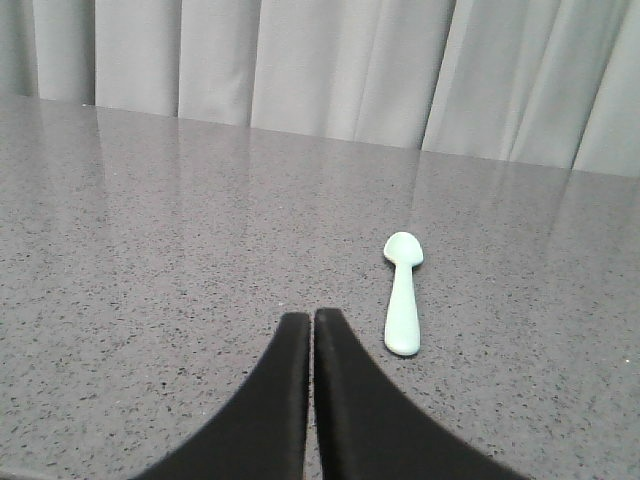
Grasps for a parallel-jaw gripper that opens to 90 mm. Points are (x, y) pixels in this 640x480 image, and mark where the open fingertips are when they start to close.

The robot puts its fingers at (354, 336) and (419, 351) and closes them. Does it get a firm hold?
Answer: No

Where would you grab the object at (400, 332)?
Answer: [[377, 284], [426, 294]]

